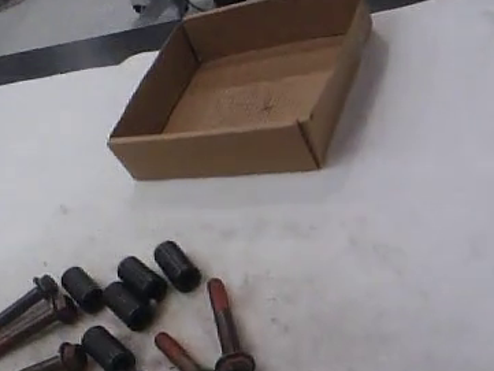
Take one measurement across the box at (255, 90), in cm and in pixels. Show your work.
Actual span ≈ 17.2 cm
Edge pixels: (119, 121), (358, 68)
Span in pixels = √((358 - 119)² + (121 - 68)²) = 245 px
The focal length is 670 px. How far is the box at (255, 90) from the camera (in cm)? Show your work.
Depth = focal length × actual span / span in pixels = 670 × 17.2 / 245 = 47.0 cm
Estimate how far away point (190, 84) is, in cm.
54.9
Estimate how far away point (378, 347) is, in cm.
31.0
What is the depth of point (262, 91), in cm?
49.5
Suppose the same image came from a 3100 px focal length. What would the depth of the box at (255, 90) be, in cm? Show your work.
Depth = focal length × actual span / span in pixels = 3100 × 17.2 / 245 = 217.6 cm
